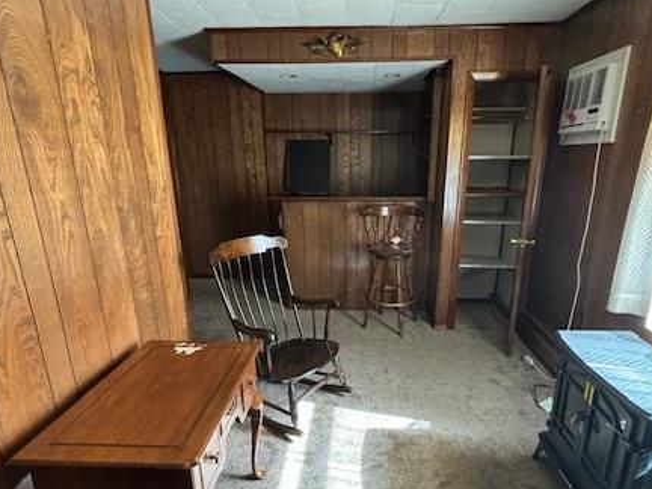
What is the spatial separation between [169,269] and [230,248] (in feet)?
1.03

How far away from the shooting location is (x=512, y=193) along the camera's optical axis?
9.31ft

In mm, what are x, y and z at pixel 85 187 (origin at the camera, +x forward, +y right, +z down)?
(1389, -810, -181)

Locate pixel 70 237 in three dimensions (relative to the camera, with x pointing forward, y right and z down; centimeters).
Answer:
(130, -82, -1)

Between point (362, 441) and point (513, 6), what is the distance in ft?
8.86

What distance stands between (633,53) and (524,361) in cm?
192

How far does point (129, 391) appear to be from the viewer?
1223 mm

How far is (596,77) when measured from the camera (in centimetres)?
210

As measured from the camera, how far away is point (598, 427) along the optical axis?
1.32 m

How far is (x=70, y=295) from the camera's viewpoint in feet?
4.22

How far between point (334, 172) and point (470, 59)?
6.68 feet

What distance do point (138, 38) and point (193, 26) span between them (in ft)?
4.22

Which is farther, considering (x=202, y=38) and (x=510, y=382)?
(x=202, y=38)

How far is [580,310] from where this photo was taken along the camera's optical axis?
222cm

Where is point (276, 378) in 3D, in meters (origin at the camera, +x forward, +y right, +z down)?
(1.89, -0.24, 0.68)

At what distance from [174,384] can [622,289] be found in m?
1.95

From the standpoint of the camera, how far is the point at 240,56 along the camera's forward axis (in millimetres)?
2944

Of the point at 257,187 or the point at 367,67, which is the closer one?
the point at 367,67

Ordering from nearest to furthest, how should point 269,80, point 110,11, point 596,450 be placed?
point 596,450
point 110,11
point 269,80

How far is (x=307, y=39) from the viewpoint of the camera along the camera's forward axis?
2884 millimetres

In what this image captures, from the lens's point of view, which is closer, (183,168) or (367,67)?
(367,67)

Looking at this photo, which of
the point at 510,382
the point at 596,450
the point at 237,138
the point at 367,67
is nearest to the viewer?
the point at 596,450

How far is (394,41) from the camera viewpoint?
2.83 m
